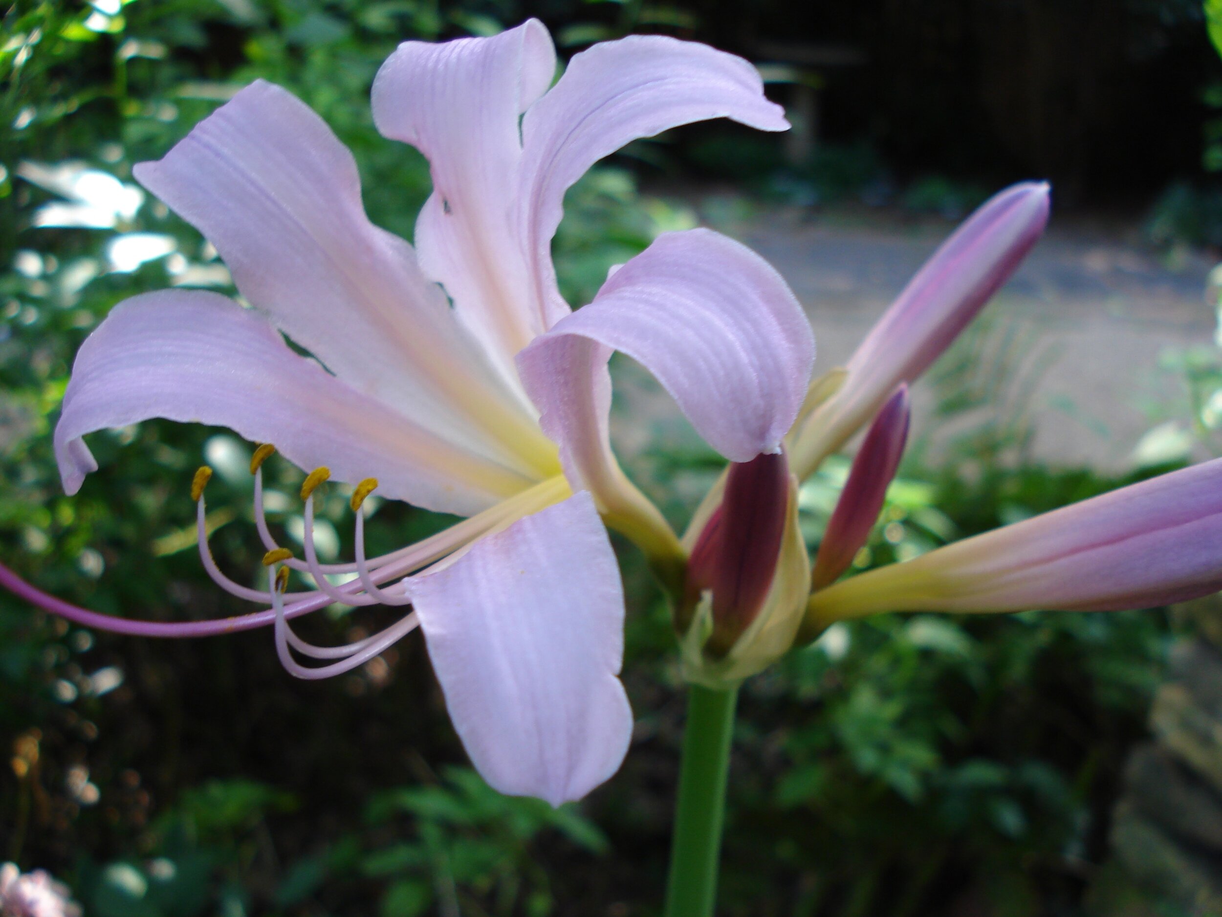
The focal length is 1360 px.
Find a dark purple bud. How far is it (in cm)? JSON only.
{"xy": [864, 489], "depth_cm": 15.7}
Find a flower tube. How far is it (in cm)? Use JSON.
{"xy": [927, 317], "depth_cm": 16.7}
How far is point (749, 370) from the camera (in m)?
0.118
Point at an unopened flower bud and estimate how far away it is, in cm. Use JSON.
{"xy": [746, 577], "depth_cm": 14.9}
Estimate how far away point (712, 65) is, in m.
0.136
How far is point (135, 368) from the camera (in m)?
0.146
